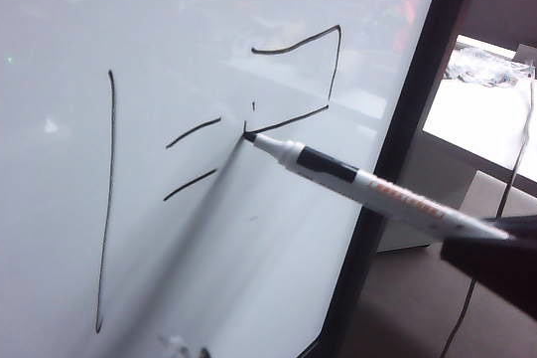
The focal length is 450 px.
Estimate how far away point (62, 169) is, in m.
0.159
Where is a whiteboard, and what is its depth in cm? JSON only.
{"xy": [227, 266], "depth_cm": 28.3}
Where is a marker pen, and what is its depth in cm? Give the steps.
Location: (381, 196)
Opposite edges: (244, 137), (478, 237)
Size in the image = sqrt((478 - 244)^2 + (237 - 137)^2) = 254 px
Real size: about 11.7 cm
Depth = focal length * real size / size in the image = 450 * 11.7 / 254 = 20.7 cm
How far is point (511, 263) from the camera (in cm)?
18.9
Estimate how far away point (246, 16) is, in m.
0.192
